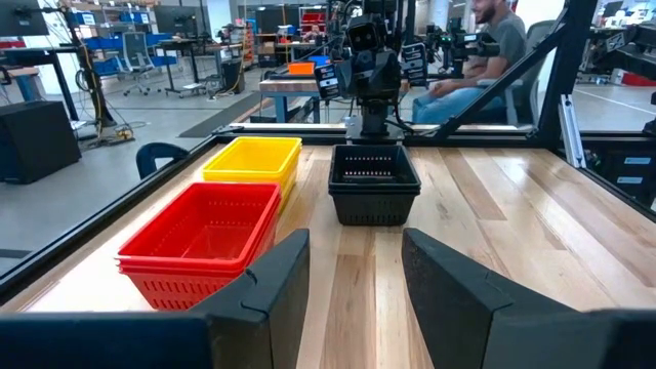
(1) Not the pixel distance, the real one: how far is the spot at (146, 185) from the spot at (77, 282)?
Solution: Straight line: 22.4 centimeters.
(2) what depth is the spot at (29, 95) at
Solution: It's 321.9 centimeters away.
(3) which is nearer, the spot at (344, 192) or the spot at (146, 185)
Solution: It looks like the spot at (344, 192) is nearer.
